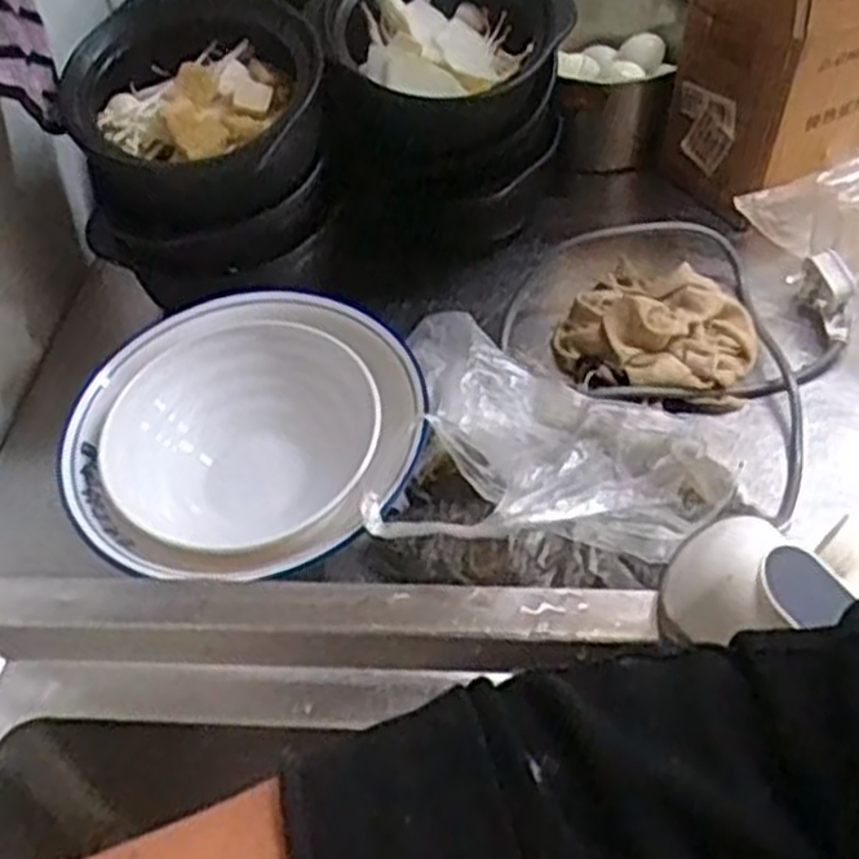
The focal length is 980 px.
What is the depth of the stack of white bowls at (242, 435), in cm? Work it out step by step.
Edges: (62, 438), (425, 435)
Actual size ≈ 23.4 cm
Apparent size = √((425 - 62)² + (438 - 435)²) = 363 px
Distance from the camera = focal length × actual size / apparent size = 980 × 23.4 / 363 = 63.2 cm
